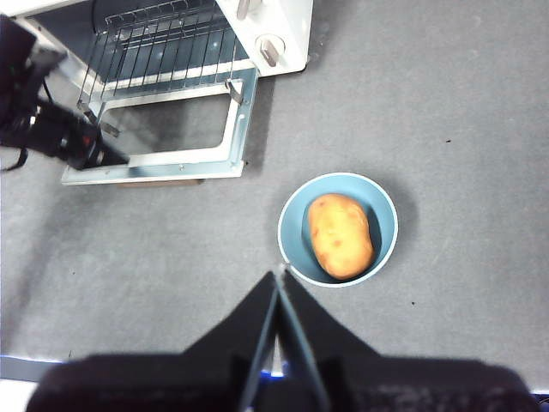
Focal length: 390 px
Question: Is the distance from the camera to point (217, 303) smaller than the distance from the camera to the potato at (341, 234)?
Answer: no

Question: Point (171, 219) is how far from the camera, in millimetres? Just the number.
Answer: 523

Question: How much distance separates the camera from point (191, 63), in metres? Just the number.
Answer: 0.564

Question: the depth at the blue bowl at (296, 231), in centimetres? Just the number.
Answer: 42.6

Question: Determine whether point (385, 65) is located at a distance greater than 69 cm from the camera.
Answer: no

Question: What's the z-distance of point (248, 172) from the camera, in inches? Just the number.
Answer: 20.1

